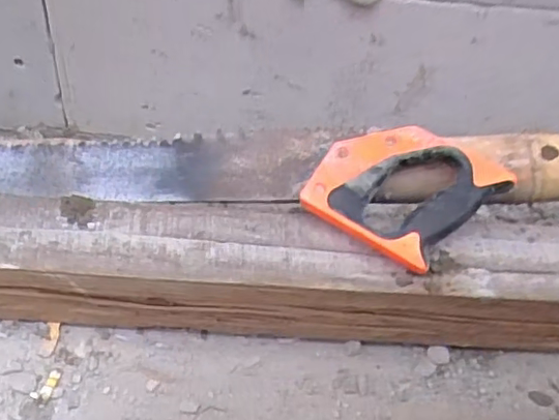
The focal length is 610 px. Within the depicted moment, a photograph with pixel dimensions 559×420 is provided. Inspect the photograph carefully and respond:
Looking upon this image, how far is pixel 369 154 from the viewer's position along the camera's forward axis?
0.55 meters

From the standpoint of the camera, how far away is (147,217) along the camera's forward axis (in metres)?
0.53

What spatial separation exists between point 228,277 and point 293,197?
0.10 m

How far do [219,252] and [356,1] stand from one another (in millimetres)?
290

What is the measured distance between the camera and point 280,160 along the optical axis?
0.56 meters

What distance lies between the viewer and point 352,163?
0.55 m

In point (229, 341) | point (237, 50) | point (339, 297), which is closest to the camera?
point (339, 297)

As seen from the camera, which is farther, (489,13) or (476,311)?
(489,13)

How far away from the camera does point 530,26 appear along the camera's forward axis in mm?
649

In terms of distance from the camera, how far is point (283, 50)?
0.66 meters

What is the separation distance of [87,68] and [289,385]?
1.325 feet

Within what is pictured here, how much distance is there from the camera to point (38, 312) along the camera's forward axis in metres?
0.56

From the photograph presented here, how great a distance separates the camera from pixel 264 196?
0.55 metres

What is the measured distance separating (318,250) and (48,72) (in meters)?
0.38

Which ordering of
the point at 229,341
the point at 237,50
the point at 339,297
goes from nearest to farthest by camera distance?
the point at 339,297 → the point at 229,341 → the point at 237,50

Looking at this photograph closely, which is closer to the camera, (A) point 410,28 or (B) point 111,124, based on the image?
(A) point 410,28

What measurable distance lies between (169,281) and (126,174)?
0.386 feet

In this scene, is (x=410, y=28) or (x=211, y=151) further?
(x=410, y=28)

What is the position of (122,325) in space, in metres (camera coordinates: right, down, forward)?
(-0.154, 0.114, 0.583)

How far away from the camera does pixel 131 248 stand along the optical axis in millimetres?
512

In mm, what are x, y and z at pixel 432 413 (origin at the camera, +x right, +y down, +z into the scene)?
(142, 193, 583)

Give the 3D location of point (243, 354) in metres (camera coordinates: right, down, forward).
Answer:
(-0.036, 0.143, 0.597)

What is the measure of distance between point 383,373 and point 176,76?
38.4 centimetres
